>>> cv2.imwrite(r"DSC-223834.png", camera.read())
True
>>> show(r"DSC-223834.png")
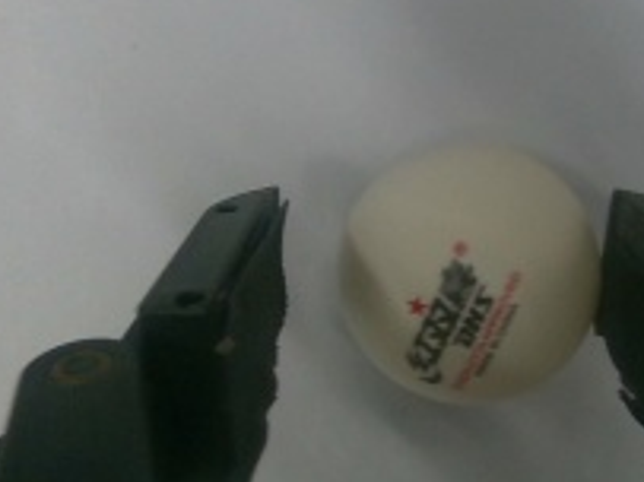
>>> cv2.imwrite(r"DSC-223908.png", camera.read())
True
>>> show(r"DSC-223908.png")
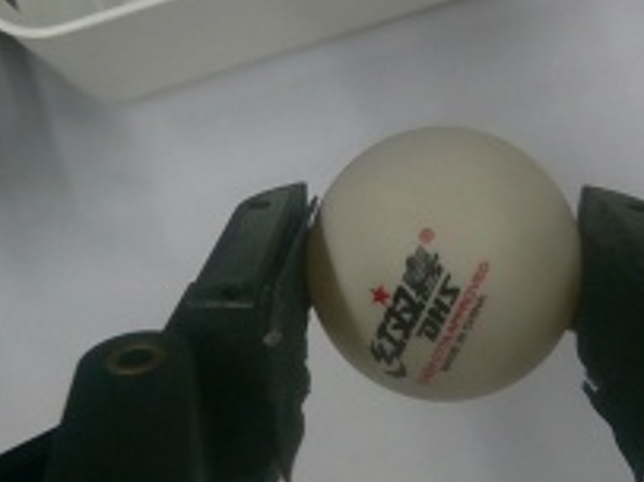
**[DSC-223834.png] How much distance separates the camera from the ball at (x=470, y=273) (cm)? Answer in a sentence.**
As far as I can tell, the ball at (x=470, y=273) is 8.6 centimeters from the camera.

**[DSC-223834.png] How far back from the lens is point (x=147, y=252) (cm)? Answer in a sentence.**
Relative to the camera, point (x=147, y=252) sits at a depth of 13.0 centimeters.

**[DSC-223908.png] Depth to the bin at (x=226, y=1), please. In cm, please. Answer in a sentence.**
The z-distance from the camera to the bin at (x=226, y=1) is 22.5 centimeters.

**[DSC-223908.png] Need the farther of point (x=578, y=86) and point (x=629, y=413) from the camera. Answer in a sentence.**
Between point (x=578, y=86) and point (x=629, y=413), the object deeper in the scene is point (x=578, y=86).

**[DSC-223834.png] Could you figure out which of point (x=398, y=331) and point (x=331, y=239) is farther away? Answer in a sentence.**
Of the two, point (x=398, y=331) and point (x=331, y=239), the farther is point (x=331, y=239).

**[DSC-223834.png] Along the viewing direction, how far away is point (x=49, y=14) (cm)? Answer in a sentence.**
The camera is separated from point (x=49, y=14) by 12.8 centimeters.

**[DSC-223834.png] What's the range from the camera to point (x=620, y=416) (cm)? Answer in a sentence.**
The camera sees point (x=620, y=416) at a depth of 12.8 centimeters.

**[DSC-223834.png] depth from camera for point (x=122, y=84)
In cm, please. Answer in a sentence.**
Point (x=122, y=84) sits 12.8 centimeters from the camera.

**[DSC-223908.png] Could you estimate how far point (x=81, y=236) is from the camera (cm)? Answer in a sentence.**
Point (x=81, y=236) is at a depth of 29.8 centimeters.

